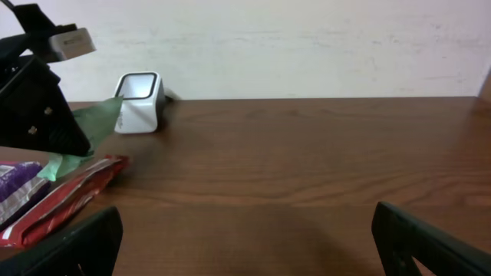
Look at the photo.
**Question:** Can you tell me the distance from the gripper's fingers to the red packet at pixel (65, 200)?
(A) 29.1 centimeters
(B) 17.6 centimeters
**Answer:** (A)

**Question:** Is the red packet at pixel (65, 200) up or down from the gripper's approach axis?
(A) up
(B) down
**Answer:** (B)

